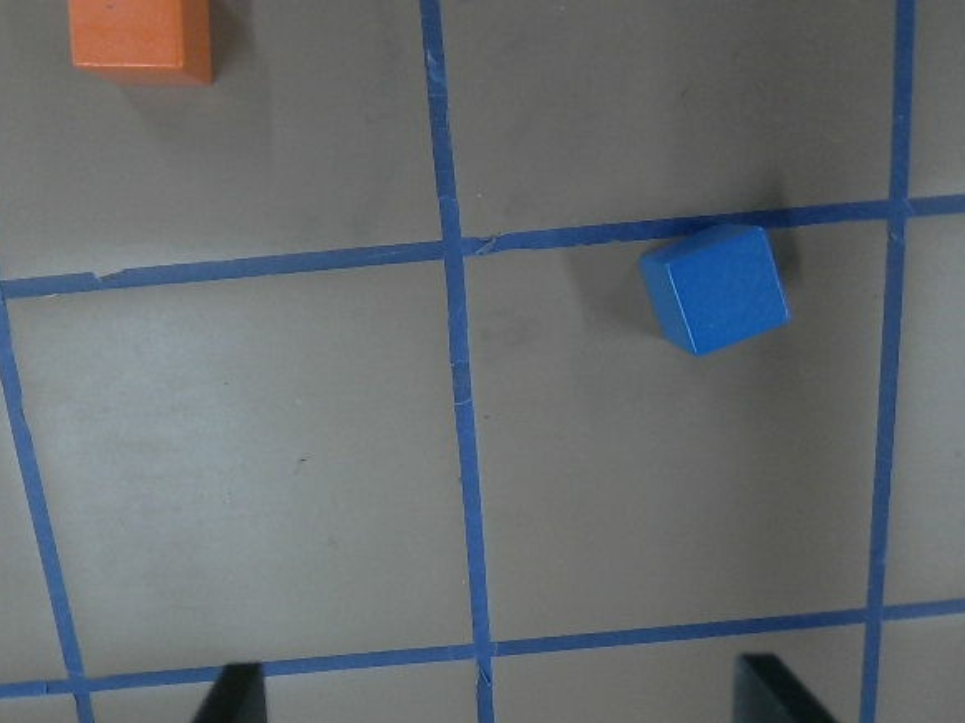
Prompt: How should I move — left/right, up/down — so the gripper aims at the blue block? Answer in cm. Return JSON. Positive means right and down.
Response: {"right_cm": 12.0, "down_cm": -8.4}

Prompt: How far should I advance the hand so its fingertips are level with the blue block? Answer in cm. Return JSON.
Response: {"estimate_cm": 21.8}

